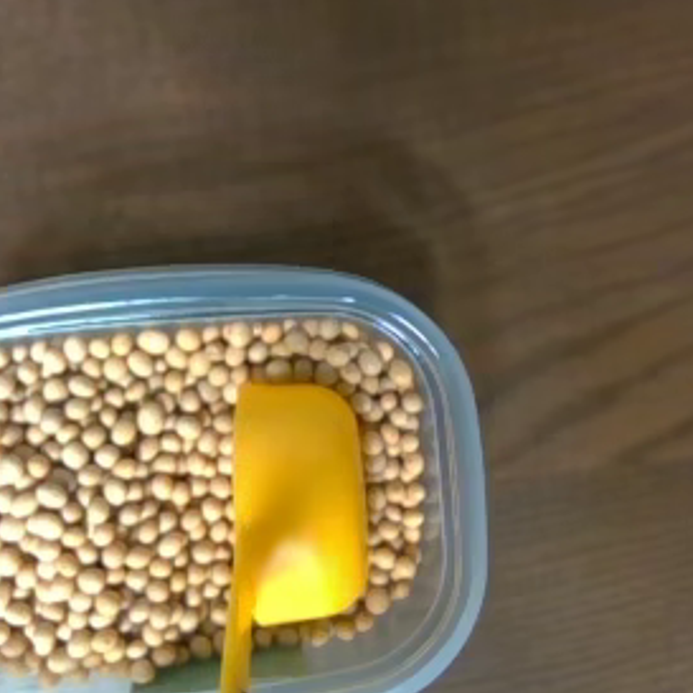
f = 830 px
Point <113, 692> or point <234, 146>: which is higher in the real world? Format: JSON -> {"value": "point <113, 692>"}
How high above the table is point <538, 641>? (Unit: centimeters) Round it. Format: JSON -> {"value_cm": 0}
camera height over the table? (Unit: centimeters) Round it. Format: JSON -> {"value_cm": 28}
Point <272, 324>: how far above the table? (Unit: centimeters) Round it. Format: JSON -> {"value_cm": 6}
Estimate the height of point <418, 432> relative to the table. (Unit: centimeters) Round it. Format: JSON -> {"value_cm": 5}
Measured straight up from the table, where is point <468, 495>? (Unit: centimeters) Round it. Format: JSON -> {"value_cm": 7}
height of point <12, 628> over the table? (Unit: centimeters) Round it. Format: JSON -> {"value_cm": 6}
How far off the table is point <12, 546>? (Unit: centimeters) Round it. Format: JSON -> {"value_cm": 6}
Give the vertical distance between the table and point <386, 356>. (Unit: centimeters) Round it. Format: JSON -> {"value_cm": 6}
